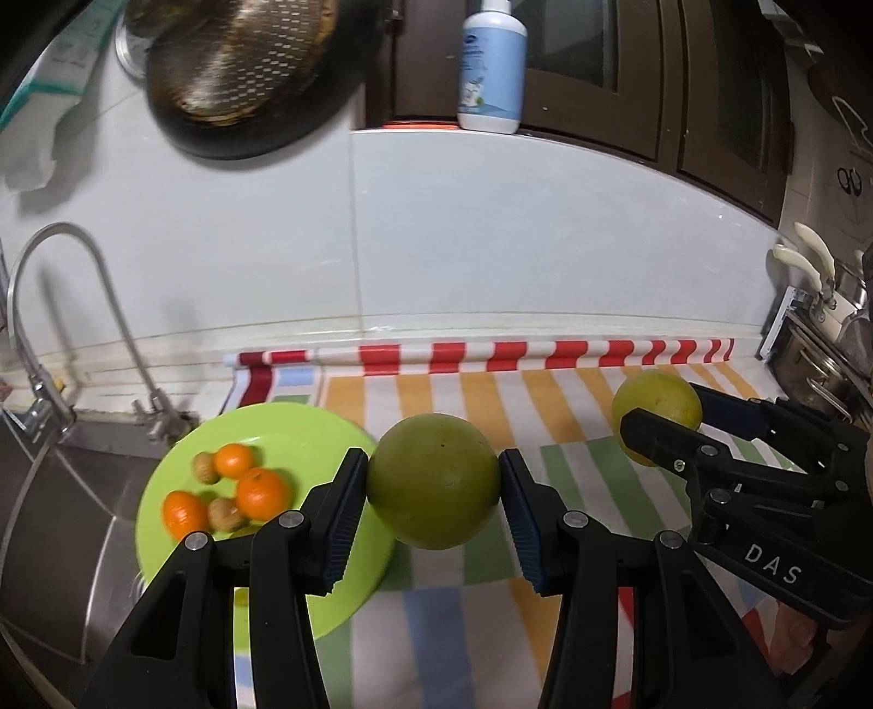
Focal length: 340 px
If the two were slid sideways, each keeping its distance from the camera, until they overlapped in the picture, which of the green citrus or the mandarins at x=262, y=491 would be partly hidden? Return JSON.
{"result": "the mandarins"}
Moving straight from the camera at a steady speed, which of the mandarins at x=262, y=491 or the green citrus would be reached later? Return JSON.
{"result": "the mandarins"}
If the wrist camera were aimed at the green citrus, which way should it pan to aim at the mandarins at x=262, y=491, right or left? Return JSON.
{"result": "left"}
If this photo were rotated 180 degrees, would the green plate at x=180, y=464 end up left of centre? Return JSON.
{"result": "no"}
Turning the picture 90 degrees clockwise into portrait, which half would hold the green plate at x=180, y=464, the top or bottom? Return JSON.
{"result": "top"}
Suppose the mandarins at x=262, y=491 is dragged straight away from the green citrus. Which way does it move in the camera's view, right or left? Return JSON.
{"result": "left"}
